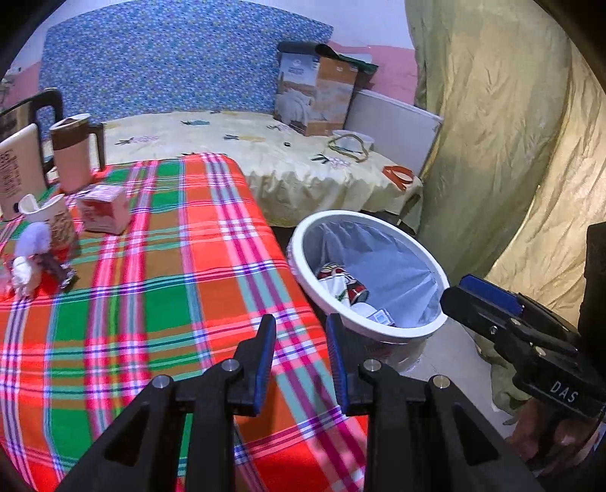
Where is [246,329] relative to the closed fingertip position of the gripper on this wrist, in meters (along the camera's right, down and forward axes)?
(-0.045, 0.023, 0.059)

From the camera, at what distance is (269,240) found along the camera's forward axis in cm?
28.0

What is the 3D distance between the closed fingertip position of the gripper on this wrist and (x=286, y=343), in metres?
0.07

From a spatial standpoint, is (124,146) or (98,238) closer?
(98,238)

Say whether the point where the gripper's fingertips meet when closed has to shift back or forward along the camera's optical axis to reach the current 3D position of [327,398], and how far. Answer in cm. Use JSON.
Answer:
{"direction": "forward", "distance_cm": 3.0}

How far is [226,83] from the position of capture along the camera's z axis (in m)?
1.08

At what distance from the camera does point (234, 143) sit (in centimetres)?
78.5

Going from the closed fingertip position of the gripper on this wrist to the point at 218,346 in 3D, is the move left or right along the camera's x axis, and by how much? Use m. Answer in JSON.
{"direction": "left", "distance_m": 0.065}

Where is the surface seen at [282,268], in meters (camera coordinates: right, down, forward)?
(-0.019, 0.007, 0.252)

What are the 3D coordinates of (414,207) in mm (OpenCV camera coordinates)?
(571, -268, 1047)

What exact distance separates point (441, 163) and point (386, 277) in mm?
848

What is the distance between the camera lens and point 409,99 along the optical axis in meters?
0.94

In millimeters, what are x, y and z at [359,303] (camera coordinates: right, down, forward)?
(96, 68, 368)

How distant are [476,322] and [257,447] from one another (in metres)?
0.16

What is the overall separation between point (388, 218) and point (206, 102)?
1259 mm

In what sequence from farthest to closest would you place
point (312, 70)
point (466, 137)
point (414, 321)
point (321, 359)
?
point (312, 70) → point (466, 137) → point (414, 321) → point (321, 359)

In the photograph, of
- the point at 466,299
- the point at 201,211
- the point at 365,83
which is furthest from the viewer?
the point at 365,83

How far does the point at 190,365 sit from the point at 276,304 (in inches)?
3.83

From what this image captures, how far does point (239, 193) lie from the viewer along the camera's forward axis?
35.1 centimetres

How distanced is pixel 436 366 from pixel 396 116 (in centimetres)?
123.6

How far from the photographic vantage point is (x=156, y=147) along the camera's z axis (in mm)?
650

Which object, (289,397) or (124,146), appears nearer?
(289,397)

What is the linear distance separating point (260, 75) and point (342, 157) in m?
0.87

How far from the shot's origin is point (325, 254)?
40.6cm

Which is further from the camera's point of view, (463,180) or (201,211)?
(463,180)

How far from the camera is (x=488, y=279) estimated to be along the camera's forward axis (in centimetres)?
82.6

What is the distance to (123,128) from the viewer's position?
2.559 ft
